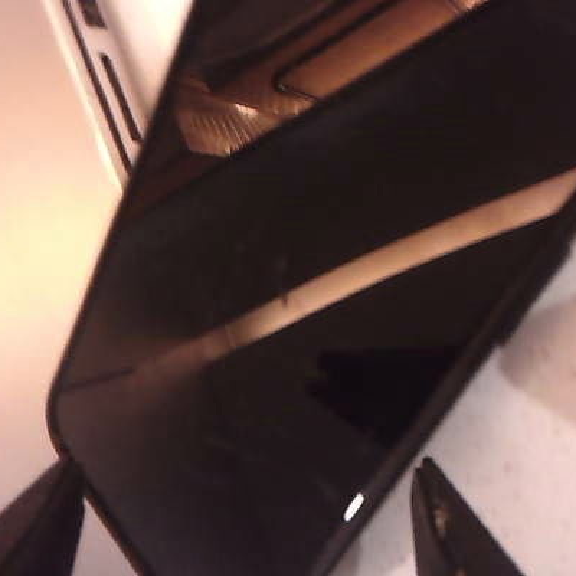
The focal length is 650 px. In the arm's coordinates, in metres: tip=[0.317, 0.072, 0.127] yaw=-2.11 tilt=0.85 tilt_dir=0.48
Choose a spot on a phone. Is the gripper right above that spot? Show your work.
Phone: at (392, 246)
Where the gripper would land: (366, 429)
Gap right in the image ~ 0.002 m
Gap up in the image ~ 0.032 m
Image right, in the arm's axes = (cos(yaw), sin(yaw)) = (cos(-2.11), sin(-2.11)) = (-0.513, -0.858)
Image up, in the arm's axes = (-sin(yaw), cos(yaw)) = (0.858, -0.513)
Move = gap right * image right + gap up * image up = 0.002 * (-0.513, -0.858) + 0.032 * (0.858, -0.513) = (0.026, -0.018) m
Goal = tip + move = (0.317, 0.072) + (0.026, -0.018) = (0.343, 0.054) m
Length of the move = sqrt(0.026**2 + (-0.018)**2) = 0.032 m
Lined up (within 0.02 m)? 0.032 >= 0.02, so no
